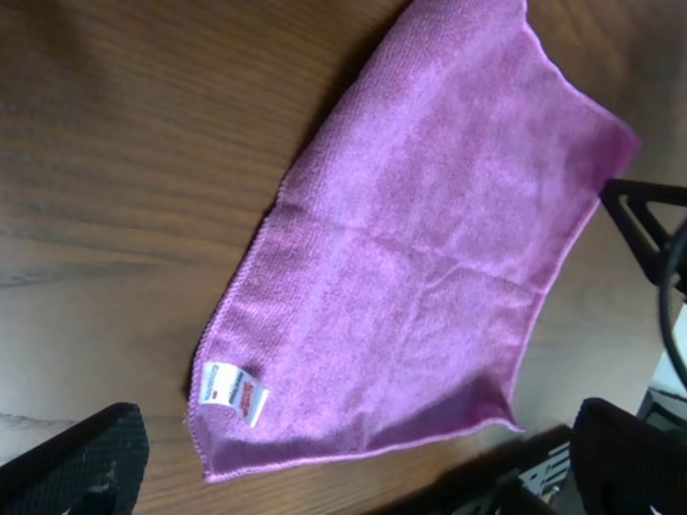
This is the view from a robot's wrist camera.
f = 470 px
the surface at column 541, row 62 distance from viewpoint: 30.2 centimetres.
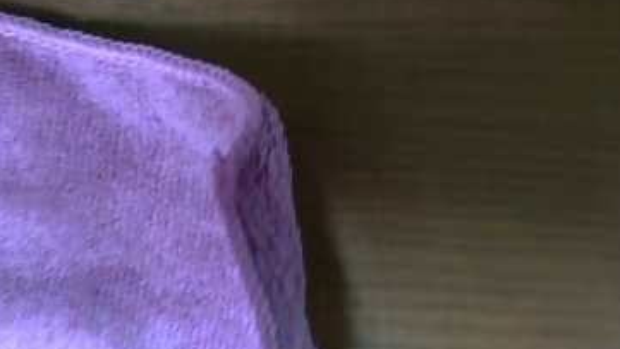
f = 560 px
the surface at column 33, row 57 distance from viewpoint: 13.2 centimetres.
